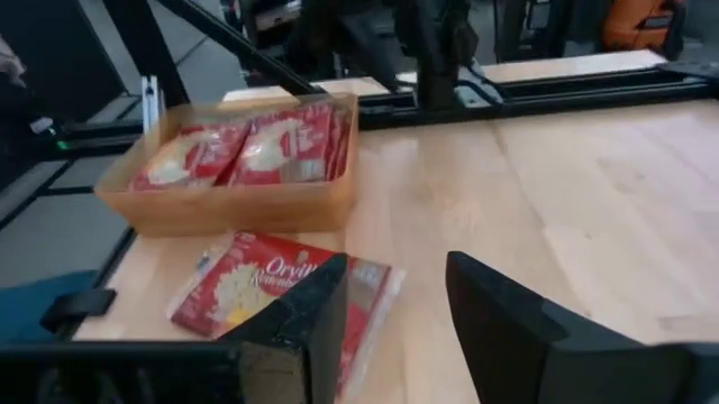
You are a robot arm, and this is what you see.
<question>If the gripper moves 0.52 m in the direction it points, is it still short of the red popcorn bag at [283, 156], or not?
a) No
b) Yes</question>
<answer>a</answer>
<question>is the gripper right of the red popcorn bag at [283, 156]
a) No
b) Yes</question>
<answer>b</answer>
